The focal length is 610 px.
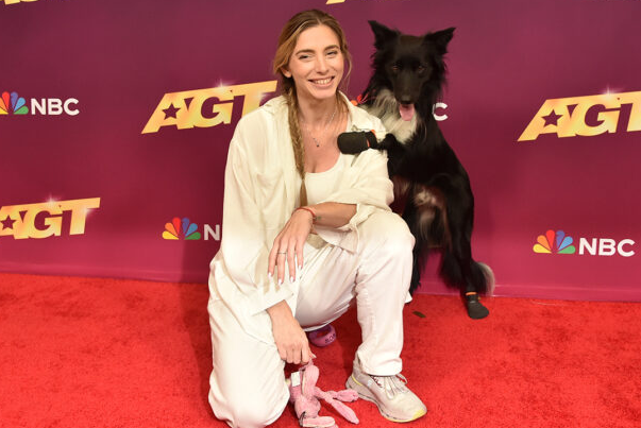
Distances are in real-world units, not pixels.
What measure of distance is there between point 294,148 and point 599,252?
54.6 inches

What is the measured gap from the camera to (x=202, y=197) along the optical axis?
254 cm

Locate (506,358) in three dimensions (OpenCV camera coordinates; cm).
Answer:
(60, 47, 196)

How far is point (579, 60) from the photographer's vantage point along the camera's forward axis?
7.22ft

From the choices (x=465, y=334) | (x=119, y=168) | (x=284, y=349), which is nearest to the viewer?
(x=284, y=349)

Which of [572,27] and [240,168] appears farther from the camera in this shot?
[572,27]

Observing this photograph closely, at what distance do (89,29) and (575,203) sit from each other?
2037 mm

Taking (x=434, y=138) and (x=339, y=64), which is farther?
(x=434, y=138)

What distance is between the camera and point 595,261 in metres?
2.41

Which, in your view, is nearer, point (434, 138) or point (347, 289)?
point (347, 289)

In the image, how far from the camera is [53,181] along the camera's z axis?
102 inches

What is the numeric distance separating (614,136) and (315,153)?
121cm

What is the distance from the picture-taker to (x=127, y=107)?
2482 mm

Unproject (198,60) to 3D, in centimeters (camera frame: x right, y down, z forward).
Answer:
(-48, -61, 239)

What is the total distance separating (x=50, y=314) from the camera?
2289 millimetres

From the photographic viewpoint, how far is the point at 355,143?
1.79 metres

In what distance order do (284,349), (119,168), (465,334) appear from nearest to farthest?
(284,349), (465,334), (119,168)

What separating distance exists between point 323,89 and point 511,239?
1.16 meters

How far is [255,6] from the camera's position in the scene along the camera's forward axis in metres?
2.31

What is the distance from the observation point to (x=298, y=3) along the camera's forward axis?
228cm

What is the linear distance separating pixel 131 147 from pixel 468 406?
1673 mm

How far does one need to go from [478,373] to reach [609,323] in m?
0.67

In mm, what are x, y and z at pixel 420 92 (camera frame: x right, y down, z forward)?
(341, -414, 2059)
